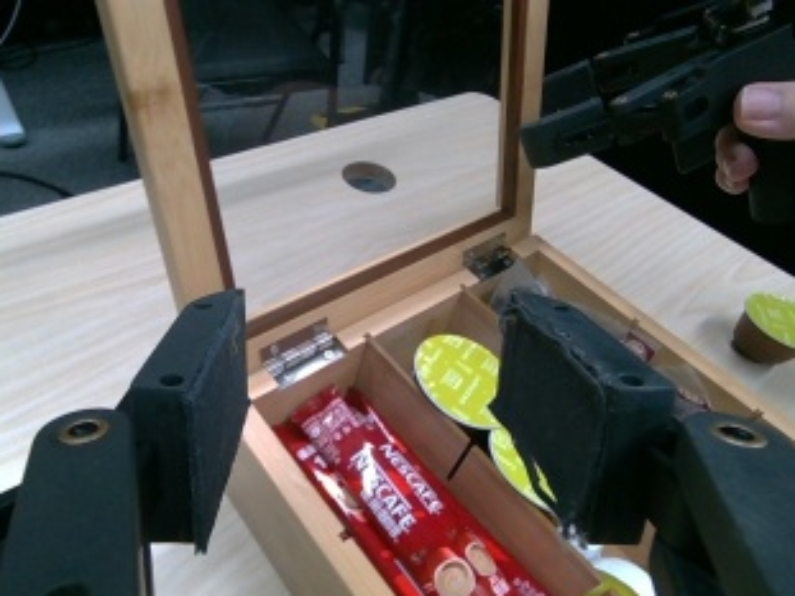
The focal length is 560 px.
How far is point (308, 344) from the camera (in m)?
0.261
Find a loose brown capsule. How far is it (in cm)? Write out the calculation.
Pixel: (780, 331)
Endpoints: (768, 365), (793, 303)
Size in the image = √((793 - 768)² + (365 - 303)²) = 67 px
Physical size ≈ 4.8 cm
Depth = focal length · physical size / size in the image = 560 · 4.8 / 67 = 40.1 cm
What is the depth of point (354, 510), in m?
0.237
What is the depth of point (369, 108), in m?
0.255
